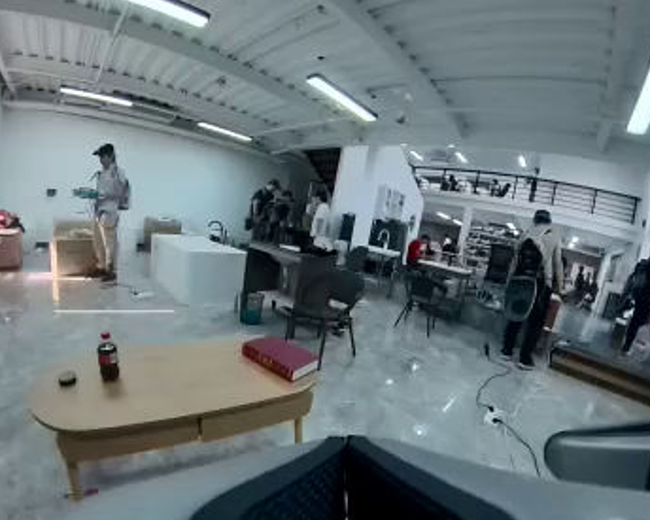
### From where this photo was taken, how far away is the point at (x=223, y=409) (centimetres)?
76.7 cm

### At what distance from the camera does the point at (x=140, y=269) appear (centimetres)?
392.6 cm

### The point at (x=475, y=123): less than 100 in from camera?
no

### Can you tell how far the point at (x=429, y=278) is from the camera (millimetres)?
3048 mm

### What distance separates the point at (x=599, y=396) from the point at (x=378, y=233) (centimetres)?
405.0 cm

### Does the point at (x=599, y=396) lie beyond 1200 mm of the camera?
yes

